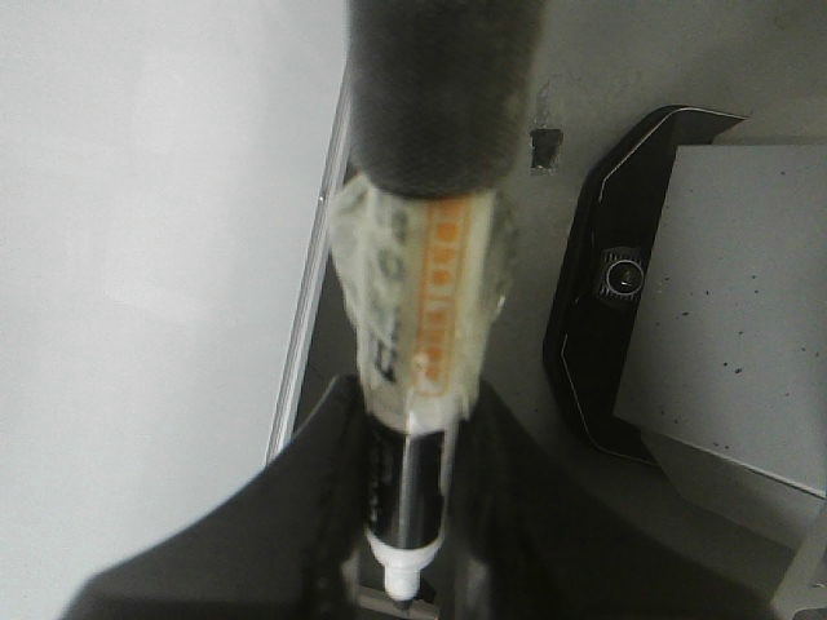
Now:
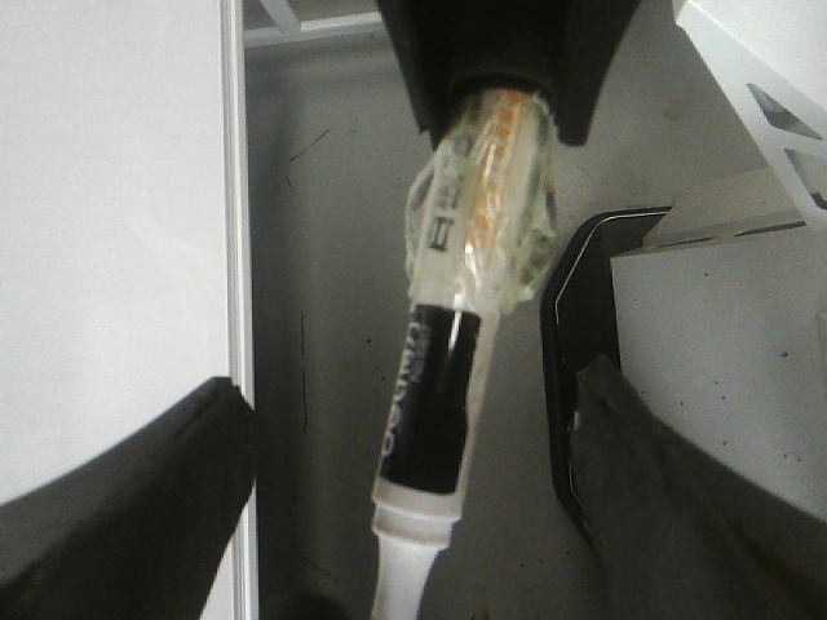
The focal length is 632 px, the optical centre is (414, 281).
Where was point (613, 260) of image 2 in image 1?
[680, 148]
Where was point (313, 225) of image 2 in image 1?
hidden
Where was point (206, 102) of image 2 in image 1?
out of view
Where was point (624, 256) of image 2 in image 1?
[692, 148]
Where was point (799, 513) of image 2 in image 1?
on the gripper
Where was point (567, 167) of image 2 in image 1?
[657, 48]
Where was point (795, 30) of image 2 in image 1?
out of view
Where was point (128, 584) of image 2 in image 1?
on the gripper
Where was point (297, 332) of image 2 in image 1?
hidden
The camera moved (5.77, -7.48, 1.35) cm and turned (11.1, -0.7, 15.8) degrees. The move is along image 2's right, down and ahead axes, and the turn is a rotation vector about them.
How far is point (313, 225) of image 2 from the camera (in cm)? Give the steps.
Same point in image 1: hidden, so can't triangulate
Depth by eye: about 113.5 cm
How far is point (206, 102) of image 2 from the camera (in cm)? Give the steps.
Same point in image 1: out of view, so can't triangulate
Depth by eye: about 42.2 cm
